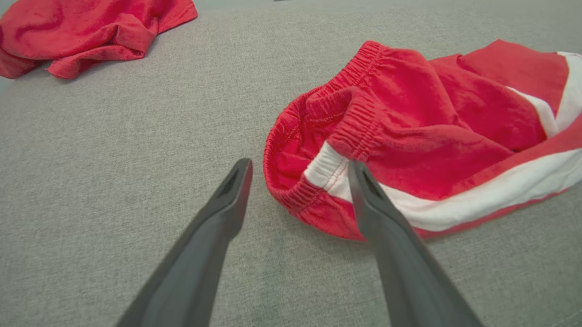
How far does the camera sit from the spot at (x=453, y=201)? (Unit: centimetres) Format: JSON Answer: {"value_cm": 11.9}
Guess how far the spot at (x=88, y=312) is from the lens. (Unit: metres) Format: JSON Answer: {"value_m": 0.135}
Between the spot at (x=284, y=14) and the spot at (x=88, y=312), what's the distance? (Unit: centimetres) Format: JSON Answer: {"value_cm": 36.4}
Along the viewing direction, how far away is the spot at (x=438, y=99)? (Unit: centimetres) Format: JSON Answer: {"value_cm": 16.0}
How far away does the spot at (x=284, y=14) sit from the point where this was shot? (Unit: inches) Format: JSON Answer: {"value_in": 12.7}
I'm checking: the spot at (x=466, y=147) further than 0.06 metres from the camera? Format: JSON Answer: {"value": true}
